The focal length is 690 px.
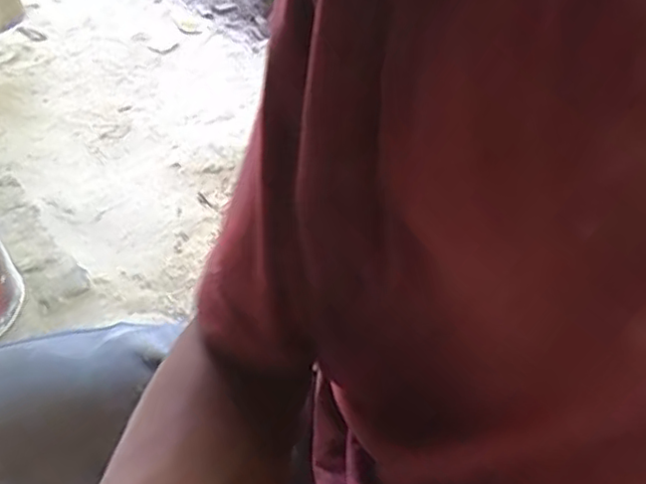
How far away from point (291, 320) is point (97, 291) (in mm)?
731

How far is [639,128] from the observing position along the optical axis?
0.650 ft

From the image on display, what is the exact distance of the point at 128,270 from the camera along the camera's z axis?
1.030 meters

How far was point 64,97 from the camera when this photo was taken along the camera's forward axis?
4.495 feet

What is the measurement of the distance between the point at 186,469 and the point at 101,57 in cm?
143.4

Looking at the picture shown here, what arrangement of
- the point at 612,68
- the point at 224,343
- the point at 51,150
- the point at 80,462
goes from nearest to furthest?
the point at 612,68
the point at 224,343
the point at 80,462
the point at 51,150

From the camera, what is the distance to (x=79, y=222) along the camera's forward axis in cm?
107.6

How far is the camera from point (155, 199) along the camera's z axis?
118.8 centimetres

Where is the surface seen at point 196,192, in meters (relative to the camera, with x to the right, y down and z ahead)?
(-0.232, -0.091, 1.236)

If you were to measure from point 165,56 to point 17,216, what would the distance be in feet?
2.312

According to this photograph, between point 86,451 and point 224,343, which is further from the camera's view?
point 86,451

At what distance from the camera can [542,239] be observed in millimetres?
230

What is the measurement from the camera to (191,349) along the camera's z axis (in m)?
0.323

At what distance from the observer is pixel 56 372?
46.9 centimetres

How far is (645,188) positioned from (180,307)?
877 millimetres

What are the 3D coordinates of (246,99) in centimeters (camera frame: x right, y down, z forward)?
(-16.9, -31.0, 148.7)

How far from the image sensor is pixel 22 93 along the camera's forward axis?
1.356 m

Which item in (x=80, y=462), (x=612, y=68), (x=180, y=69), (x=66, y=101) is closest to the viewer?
(x=612, y=68)

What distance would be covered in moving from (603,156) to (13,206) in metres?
1.028

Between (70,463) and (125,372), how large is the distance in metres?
0.071

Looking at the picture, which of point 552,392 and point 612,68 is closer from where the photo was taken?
point 612,68

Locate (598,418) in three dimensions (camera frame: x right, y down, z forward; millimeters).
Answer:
(89, 59, 242)

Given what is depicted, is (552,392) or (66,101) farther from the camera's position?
(66,101)
